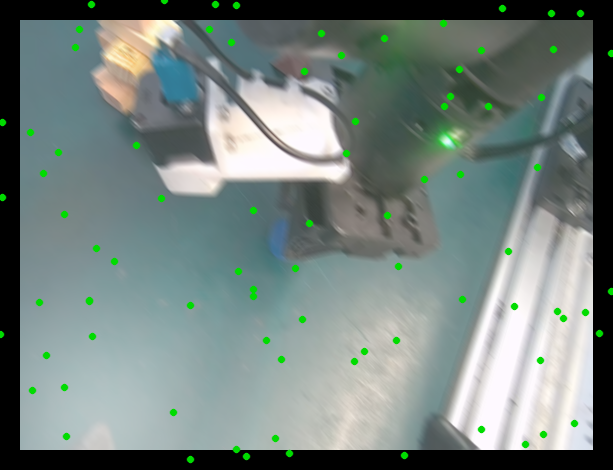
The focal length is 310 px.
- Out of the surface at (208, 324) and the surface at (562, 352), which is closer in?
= surface at (208, 324)
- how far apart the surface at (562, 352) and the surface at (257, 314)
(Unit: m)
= 0.264
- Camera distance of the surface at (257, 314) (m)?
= 0.236
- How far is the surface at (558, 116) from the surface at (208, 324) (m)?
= 0.449
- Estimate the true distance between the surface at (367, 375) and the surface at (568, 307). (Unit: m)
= 0.205
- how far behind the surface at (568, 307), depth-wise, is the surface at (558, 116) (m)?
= 0.099
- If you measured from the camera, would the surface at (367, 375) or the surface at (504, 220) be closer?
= surface at (367, 375)
